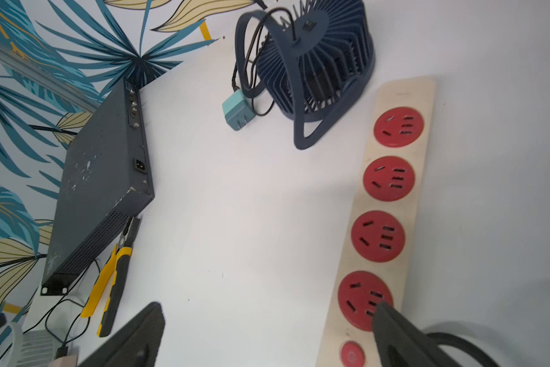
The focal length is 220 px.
**On which side, left or right, of the fingers is the power strip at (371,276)?**
right

**What's the along-axis gap between the gripper tips and the power strip, in centimeters? Just the number.**
5.5

